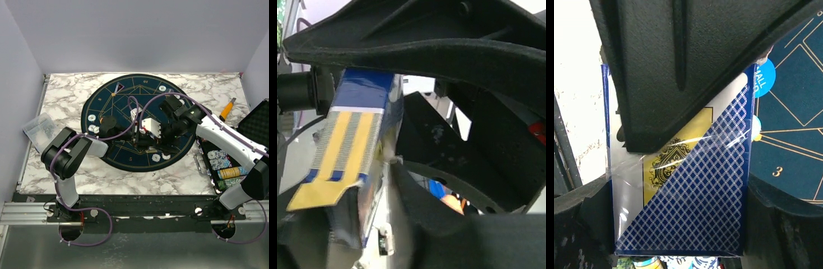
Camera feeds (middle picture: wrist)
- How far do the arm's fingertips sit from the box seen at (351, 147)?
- I'd put it at 1.8 in.
